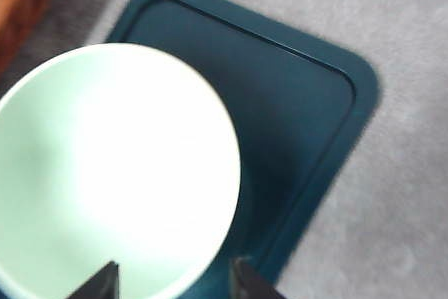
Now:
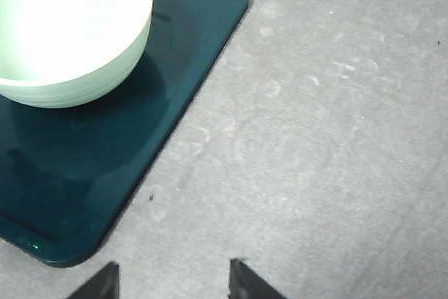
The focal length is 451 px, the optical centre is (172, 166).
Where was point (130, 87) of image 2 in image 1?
hidden
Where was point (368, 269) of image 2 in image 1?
out of view
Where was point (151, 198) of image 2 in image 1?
out of view
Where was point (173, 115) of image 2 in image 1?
hidden
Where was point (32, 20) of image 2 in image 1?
[76, 144]
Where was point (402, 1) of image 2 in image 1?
out of view
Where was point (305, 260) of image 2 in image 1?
out of view
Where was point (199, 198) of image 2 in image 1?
out of view
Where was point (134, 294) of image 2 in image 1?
out of view
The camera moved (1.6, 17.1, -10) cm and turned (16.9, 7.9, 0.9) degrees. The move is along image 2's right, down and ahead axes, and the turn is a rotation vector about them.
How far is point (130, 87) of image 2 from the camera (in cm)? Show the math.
Match in image 1: hidden, so can't triangulate
Depth by eye: about 33.2 cm
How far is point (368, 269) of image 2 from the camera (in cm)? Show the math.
Match in image 1: out of view, so can't triangulate
Depth by eye: about 25.7 cm
